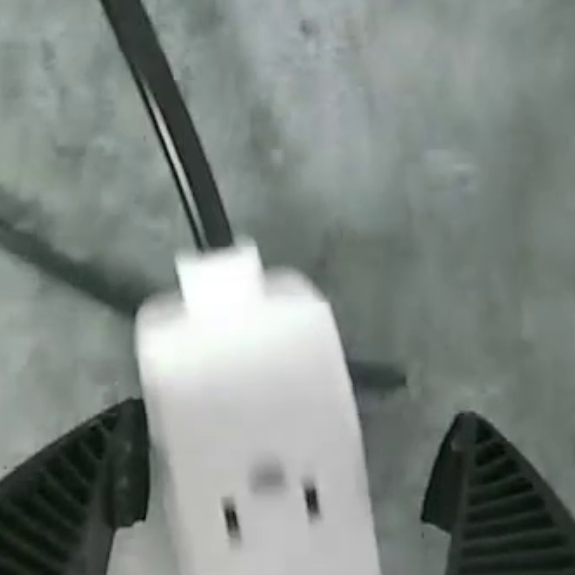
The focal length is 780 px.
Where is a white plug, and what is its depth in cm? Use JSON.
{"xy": [249, 398], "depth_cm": 11.0}
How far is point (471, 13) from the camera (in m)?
0.136
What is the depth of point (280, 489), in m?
0.111
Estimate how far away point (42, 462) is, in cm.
10.7
